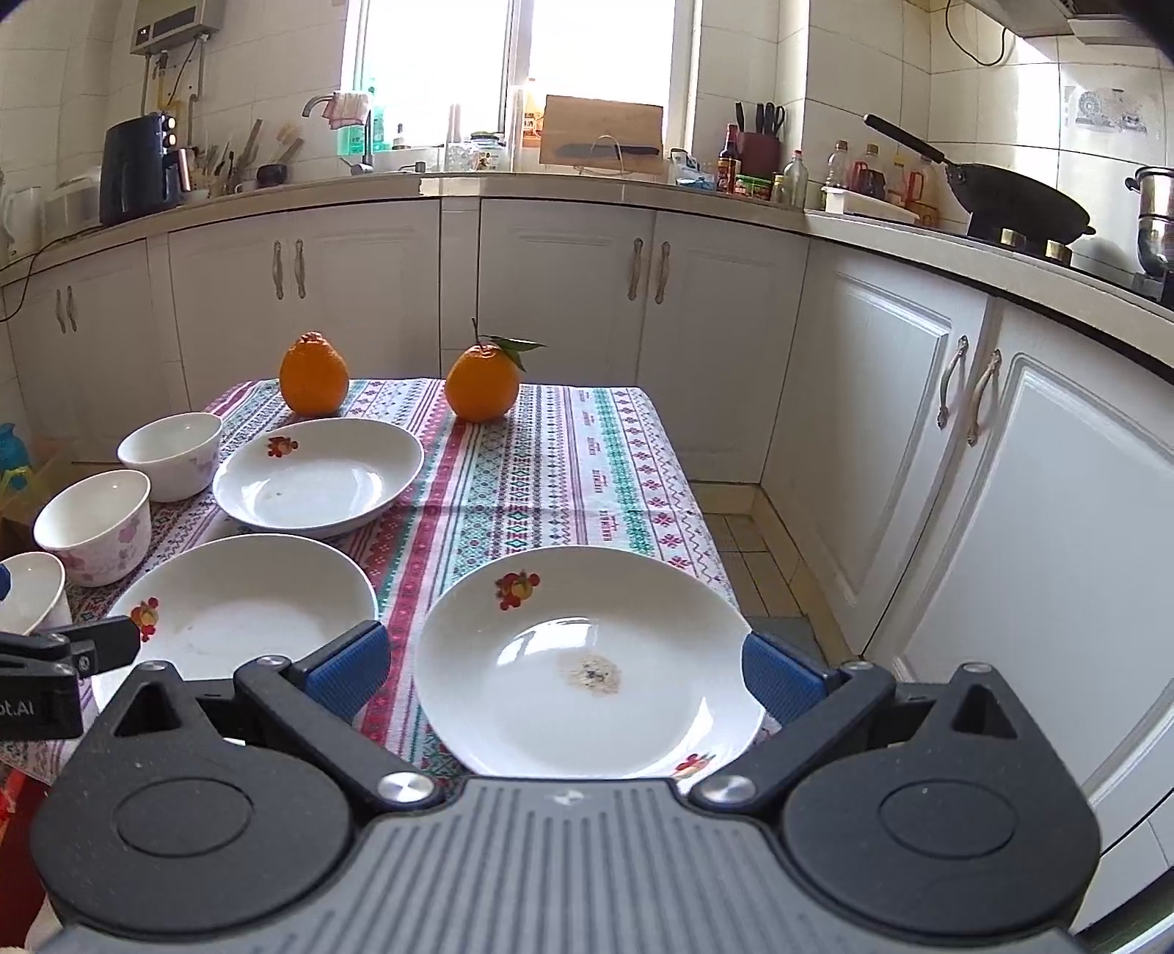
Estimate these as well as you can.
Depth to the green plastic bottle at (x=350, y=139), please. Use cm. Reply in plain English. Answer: It's roughly 129.9 cm from the lens.
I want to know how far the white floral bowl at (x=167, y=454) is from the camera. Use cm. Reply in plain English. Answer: 42.8 cm or so.
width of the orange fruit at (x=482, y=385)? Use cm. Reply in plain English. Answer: Something like 8.2 cm.
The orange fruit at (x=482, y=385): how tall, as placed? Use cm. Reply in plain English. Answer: I'd say 7.8 cm.
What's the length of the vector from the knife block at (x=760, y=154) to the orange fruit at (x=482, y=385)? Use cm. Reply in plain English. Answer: I'd say 134.0 cm.
